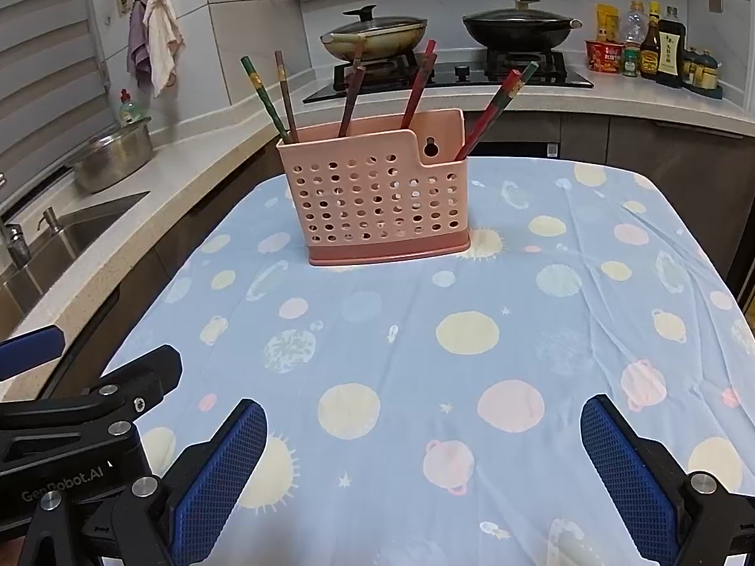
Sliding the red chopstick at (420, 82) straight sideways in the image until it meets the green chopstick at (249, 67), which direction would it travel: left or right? Left.
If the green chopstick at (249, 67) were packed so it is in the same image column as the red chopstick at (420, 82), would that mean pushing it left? No.
